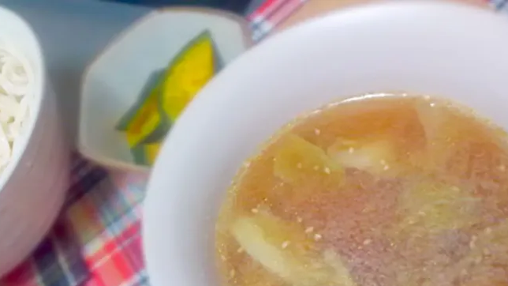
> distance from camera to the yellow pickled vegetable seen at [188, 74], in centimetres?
53.2
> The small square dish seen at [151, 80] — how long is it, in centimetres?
9.2
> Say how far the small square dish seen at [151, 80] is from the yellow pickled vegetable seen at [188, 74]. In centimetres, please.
2.4
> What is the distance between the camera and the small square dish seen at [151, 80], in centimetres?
55.0
